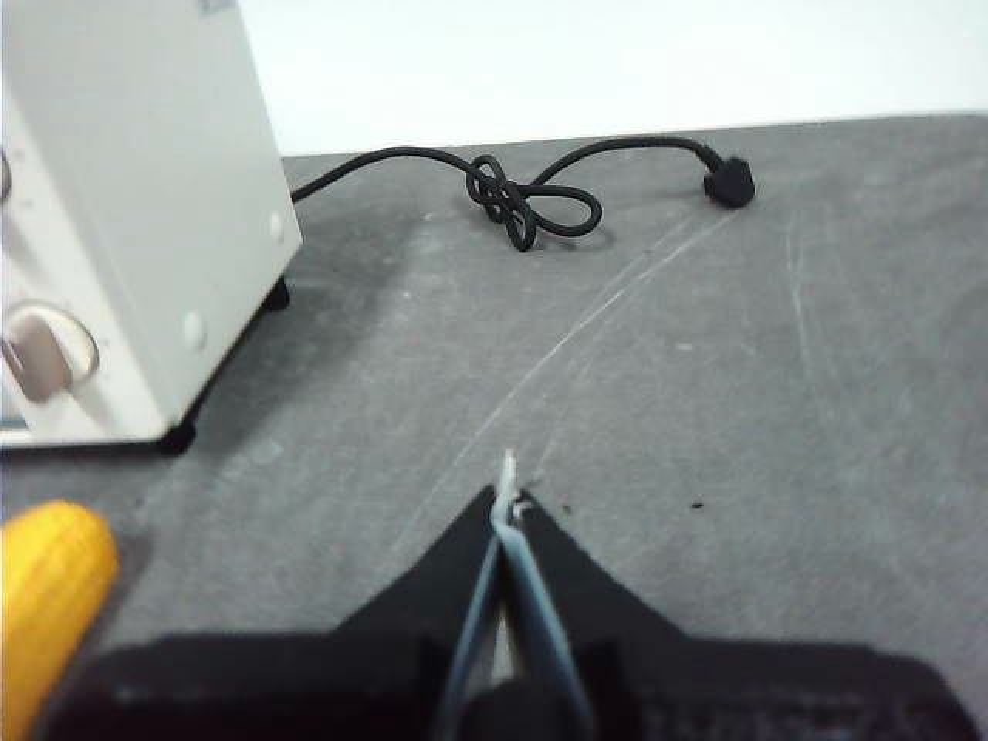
[request] how much sideways and how much vertical for the gripper to target the plug at pixel [729, 186]
Measure in centimetres. Use signs: + is right and down.
[reply] (16, -1)
[request] How far is the plug at pixel [729, 186] beyond where the jaws currently end, along the gripper axis in centimetres?
[reply] 40
